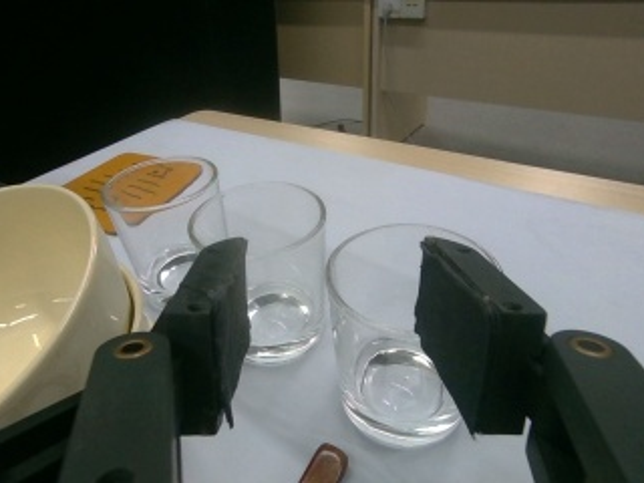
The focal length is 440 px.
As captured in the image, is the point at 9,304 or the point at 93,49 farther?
the point at 93,49

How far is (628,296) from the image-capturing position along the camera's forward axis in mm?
291

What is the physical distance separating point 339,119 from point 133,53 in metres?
1.491

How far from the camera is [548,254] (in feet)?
1.084

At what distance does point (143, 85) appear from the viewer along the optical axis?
1137mm

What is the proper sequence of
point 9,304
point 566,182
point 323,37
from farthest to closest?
point 323,37 → point 566,182 → point 9,304

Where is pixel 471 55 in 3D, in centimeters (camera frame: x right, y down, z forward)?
(51.3, -64.1, 153.7)

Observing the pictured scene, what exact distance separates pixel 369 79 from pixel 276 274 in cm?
170.3

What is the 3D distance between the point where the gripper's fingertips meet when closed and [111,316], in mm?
83

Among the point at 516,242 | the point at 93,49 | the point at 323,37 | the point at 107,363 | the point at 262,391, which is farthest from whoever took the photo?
the point at 323,37

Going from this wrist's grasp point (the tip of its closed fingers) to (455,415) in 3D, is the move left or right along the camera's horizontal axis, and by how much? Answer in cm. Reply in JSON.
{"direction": "right", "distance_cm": 5.9}

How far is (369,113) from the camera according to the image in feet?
6.108

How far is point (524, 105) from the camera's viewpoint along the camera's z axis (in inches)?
60.76

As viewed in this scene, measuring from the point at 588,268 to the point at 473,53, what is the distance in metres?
1.422

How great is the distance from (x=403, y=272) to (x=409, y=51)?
1.616 meters

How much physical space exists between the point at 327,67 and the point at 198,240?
1.809 meters

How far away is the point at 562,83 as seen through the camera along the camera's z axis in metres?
1.446

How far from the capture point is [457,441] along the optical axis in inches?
8.44

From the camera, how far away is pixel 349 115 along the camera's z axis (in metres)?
2.501

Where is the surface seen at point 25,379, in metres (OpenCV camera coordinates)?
(-0.079, 0.037, 0.111)

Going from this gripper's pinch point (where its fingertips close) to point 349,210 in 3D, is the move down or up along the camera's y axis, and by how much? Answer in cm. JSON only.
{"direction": "up", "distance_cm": 3.5}

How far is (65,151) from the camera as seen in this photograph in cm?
99.1

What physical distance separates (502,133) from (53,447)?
7.850ft

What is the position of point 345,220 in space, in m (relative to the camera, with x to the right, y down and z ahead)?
(0.019, -0.018, 0.382)

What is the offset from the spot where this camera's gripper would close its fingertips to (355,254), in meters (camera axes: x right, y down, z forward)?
(0.014, 0.000, 0.098)

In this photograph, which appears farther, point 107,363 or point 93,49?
point 93,49

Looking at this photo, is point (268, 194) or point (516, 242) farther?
point (516, 242)
